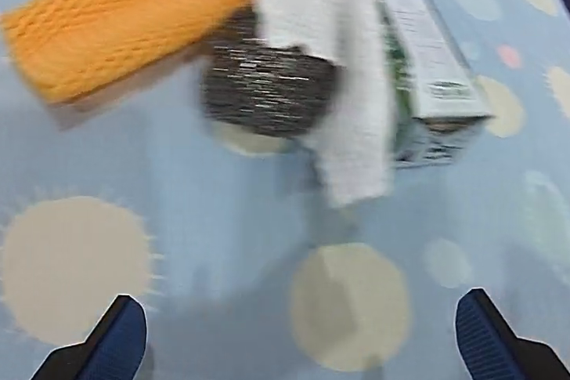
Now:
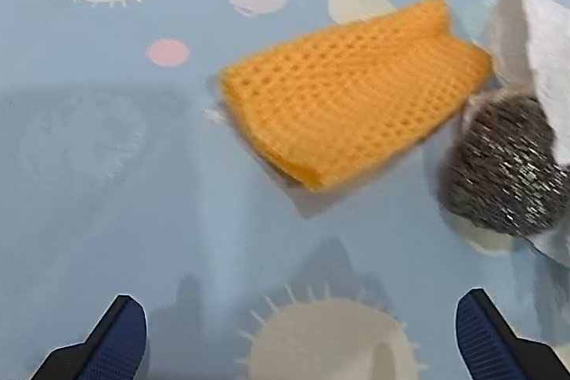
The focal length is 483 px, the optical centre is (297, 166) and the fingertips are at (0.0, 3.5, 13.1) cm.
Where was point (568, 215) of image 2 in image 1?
[327, 108]
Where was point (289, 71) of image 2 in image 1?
[52, 13]
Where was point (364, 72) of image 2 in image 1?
[129, 5]
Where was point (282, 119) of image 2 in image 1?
[43, 52]
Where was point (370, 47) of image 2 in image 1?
out of view
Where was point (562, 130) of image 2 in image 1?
[282, 15]
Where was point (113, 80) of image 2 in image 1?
out of view
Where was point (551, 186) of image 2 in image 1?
[281, 73]
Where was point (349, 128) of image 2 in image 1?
[99, 49]
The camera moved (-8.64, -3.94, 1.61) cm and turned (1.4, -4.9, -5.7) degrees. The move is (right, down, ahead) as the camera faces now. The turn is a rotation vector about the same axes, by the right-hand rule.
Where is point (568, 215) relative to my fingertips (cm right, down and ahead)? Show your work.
Match in image 1: (327, 108)
Lens distortion: too large to triangulate
Estimated depth ≈ 18.2 cm
Right of the camera ≈ 11.6 cm
Down from the camera ≈ 2.1 cm
From the fingertips = (right, down, depth) − fingertips = (11.6, 2.1, 18.2) − (0.0, 3.5, 13.1) = (11.6, -1.4, 5.1) cm
Between the fingers? no
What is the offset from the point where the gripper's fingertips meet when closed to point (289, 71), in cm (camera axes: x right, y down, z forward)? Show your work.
Match in image 1: (52, 13)
Lens distortion: too large to triangulate
Estimated depth ≈ 19.1 cm
Right of the camera = (x − centre x) × depth ÷ focal length = (289 − 297) × 19.1 ÷ 483 = -0.3 cm
Down from the camera = (y − centre y) × depth ÷ focal length = (71 − 166) × 19.1 ÷ 483 = -3.8 cm
From the fingertips = (right, down, depth) − fingertips = (-0.3, -3.8, 19.1) − (0.0, 3.5, 13.1) = (-0.3, -7.3, 6.0) cm
Between the fingers? no
